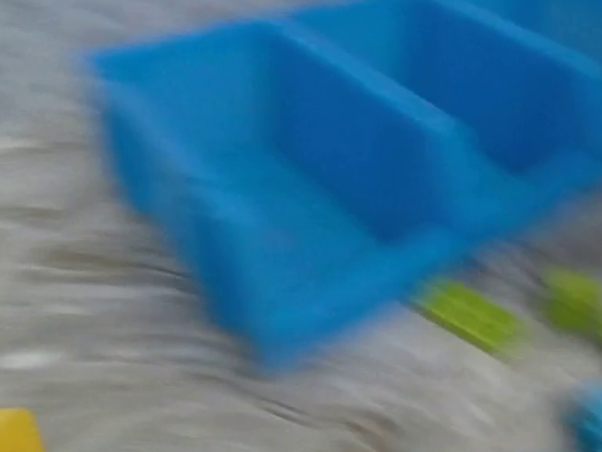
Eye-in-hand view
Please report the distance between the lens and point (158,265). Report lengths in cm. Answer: 42.3 centimeters or so.
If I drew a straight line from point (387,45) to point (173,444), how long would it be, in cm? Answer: approx 39.8 centimeters
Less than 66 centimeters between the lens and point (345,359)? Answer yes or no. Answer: Yes.
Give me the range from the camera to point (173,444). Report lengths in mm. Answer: I'd estimate 325 millimeters.
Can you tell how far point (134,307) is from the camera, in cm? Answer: Somewhere near 39.5 centimeters.
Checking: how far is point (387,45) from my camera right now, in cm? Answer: That's 56.4 centimeters.
